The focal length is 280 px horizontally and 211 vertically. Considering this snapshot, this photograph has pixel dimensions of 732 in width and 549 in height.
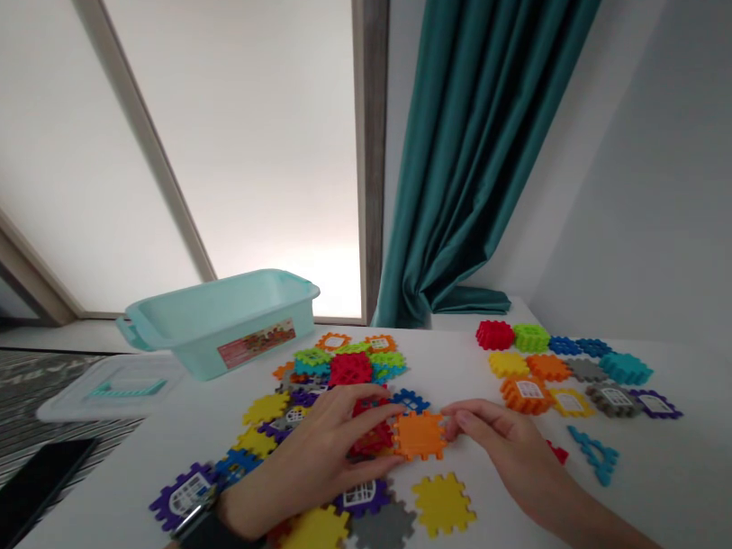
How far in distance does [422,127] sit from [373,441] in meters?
0.852

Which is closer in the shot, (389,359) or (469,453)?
(469,453)

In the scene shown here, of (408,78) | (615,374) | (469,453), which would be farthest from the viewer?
(408,78)

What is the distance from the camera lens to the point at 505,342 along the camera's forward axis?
0.472 meters

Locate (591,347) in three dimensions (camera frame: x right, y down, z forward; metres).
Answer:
(0.418, 0.181, 0.475)

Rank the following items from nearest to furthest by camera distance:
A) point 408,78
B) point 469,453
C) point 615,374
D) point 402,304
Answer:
point 469,453, point 615,374, point 408,78, point 402,304

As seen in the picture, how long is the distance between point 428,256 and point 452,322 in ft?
1.063

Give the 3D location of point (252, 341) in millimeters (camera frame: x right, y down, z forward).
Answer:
(-174, 138, 463)

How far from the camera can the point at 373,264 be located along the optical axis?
117.1 centimetres

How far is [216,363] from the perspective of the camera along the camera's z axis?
0.438m

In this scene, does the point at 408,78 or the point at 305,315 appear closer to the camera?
the point at 305,315

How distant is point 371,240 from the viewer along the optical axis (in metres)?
1.093

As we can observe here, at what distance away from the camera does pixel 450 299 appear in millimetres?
1089

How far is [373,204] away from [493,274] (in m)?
0.620

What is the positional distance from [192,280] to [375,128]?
1.169m

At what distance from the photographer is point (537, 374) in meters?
0.406

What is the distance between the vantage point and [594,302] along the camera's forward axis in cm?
105.4

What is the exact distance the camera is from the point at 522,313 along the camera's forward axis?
107.1 cm

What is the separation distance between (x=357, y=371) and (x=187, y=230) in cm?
123.6

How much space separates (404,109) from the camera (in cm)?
81.0

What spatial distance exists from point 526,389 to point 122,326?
1.814 ft

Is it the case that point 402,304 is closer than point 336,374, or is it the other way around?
point 336,374

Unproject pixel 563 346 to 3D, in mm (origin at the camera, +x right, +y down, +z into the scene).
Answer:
(367, 179, 483)
